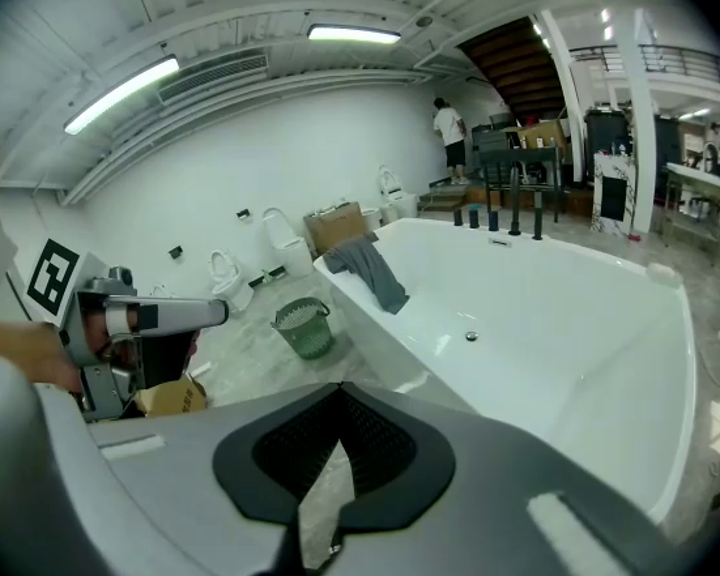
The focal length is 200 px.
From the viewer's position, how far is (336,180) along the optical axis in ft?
9.557

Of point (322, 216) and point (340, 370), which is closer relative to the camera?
point (340, 370)

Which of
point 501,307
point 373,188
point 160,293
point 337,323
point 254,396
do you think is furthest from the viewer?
point 373,188

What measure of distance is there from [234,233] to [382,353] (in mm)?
2745

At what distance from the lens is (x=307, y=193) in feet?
9.061

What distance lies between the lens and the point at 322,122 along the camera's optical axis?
249.2 centimetres

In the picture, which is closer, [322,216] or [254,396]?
[254,396]

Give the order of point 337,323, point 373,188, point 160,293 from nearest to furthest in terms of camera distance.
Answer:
point 337,323, point 160,293, point 373,188

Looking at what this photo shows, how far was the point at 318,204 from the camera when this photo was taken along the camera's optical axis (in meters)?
2.889

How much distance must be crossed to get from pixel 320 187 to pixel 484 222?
2.405 metres

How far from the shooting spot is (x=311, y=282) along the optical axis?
89.75 inches

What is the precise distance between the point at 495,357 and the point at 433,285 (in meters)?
0.562

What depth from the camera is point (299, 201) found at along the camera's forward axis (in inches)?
108.17

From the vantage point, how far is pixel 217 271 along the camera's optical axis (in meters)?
2.192

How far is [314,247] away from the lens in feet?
9.846

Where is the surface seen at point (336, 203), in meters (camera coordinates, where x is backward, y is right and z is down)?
(-3.016, -0.367, -1.374)

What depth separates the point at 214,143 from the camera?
1.903 meters

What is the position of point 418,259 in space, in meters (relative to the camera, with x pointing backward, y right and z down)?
(-1.267, 0.386, -0.188)

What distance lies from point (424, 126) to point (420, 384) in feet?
15.617

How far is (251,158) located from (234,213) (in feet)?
2.693

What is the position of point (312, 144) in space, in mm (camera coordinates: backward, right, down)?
(-2555, -684, -2196)

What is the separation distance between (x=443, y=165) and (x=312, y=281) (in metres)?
3.969

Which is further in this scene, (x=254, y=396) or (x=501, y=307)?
(x=254, y=396)
